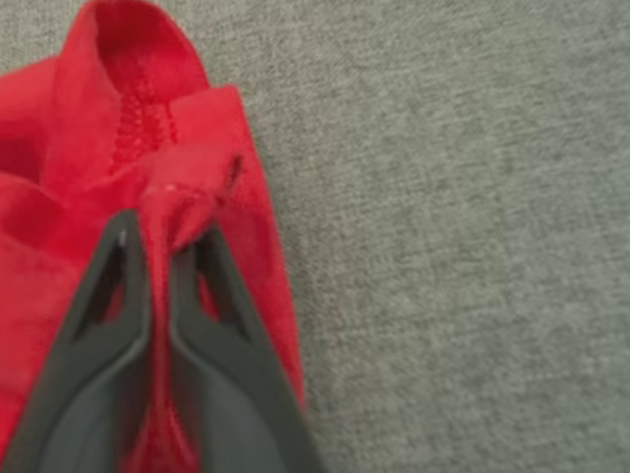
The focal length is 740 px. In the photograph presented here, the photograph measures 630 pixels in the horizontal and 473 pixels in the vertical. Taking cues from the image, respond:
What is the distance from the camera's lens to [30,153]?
0.424ft

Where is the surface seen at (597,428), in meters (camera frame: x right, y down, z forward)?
(0.038, 0.026, 0.115)

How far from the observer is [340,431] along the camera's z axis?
116 millimetres

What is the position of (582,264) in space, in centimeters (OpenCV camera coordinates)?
(4.0, 0.4, 12.5)

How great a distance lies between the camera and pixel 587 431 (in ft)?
0.378

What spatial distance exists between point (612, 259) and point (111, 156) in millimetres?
80

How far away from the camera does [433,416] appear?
11.7 centimetres

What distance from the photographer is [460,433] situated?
0.380ft

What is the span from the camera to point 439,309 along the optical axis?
123 mm

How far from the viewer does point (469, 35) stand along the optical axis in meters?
0.147

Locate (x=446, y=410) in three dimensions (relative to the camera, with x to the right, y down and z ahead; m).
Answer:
(0.018, 0.025, 0.117)

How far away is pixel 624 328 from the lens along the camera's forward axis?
0.121 metres

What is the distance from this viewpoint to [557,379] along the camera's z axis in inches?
4.66
